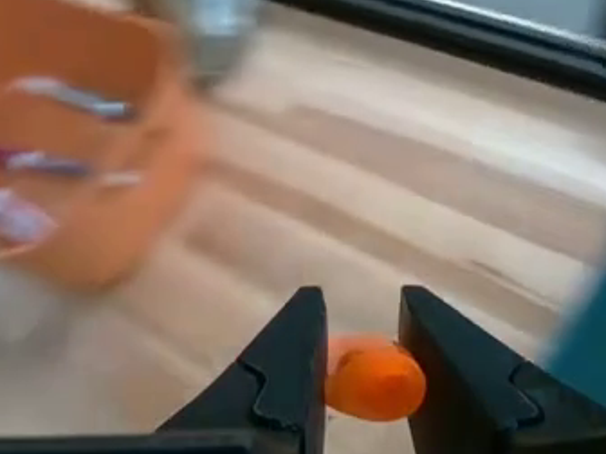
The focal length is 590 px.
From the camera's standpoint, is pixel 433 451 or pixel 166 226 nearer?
pixel 433 451

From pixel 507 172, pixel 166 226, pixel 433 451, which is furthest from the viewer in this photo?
pixel 166 226

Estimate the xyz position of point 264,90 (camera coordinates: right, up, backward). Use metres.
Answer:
(-0.025, 0.087, -0.371)

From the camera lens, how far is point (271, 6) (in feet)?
1.335

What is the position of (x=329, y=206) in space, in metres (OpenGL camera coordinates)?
(0.014, 0.012, -0.323)

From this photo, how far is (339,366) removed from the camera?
0.287 feet

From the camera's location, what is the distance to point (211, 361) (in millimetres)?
295

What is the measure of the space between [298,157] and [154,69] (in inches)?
3.81

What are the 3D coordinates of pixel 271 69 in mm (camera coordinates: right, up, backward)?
(-21, 103, -379)

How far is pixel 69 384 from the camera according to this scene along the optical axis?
0.305 m

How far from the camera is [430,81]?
0.348m

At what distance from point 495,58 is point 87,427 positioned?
30.0 cm

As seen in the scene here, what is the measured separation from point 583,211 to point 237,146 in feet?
0.643

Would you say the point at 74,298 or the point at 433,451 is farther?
the point at 74,298

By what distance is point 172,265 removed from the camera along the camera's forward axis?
0.326 meters

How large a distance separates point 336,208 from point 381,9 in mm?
137

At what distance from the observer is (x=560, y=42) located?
326 mm

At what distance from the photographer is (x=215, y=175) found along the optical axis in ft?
1.143

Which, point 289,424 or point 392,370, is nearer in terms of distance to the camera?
point 289,424

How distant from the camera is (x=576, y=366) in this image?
244 millimetres

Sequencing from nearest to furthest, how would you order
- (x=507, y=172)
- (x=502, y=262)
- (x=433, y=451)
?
(x=433, y=451) → (x=502, y=262) → (x=507, y=172)

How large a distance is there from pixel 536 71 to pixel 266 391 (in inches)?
12.41

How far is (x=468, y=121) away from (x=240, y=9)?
0.169 metres
